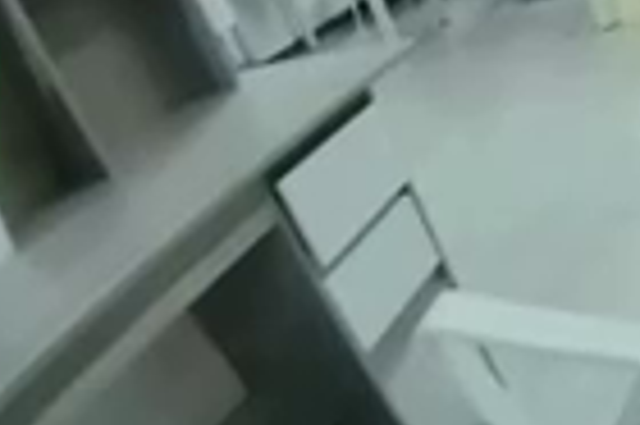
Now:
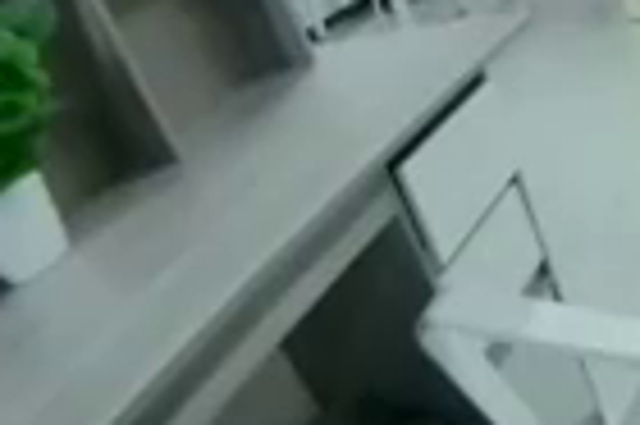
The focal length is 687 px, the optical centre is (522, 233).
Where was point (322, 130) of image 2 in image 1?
[230, 146]
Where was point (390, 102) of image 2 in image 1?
[283, 122]
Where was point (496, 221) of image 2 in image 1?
[385, 227]
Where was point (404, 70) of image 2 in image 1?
[308, 91]
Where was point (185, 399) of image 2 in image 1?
[78, 372]
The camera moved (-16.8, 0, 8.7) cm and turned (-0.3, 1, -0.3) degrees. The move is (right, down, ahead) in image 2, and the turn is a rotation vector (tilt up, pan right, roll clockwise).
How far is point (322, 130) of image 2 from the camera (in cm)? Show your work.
Same point in image 1: (230, 146)
Lens distortion: too large to triangulate
Depth ≈ 69.8 cm
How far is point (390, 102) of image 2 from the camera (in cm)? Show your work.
Same point in image 1: (283, 122)
Lens distortion: too large to triangulate
Depth ≈ 70.0 cm
